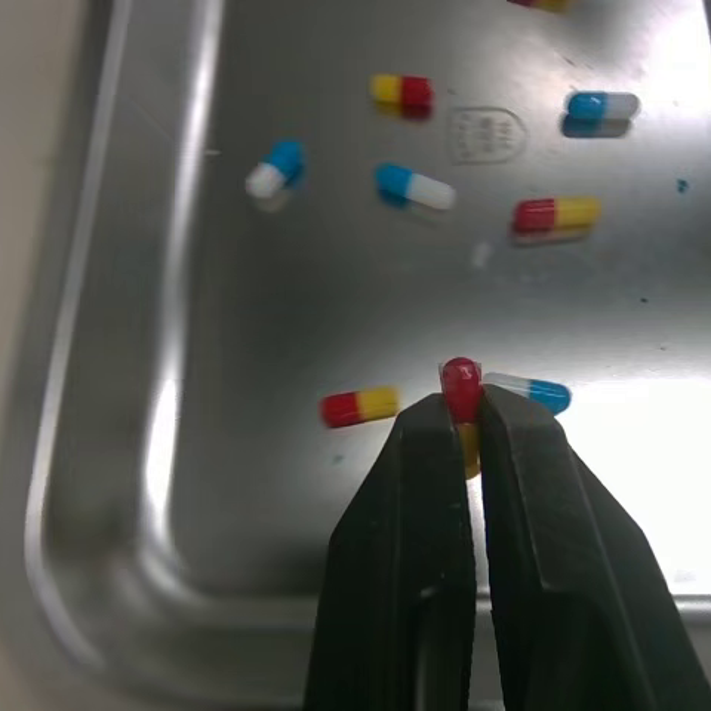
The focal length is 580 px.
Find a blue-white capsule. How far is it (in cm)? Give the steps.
Location: (587, 107)
Edge pixels: (568, 108), (639, 108)
Span in pixels = 639 - 568 = 71 px
Real span ≈ 2.0 cm
Depth = focal length * real span / span in pixels = 580 * 2.0 / 71 = 16.3 cm
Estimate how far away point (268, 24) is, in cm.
18.4
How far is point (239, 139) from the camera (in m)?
0.171
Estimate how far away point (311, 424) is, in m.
0.146
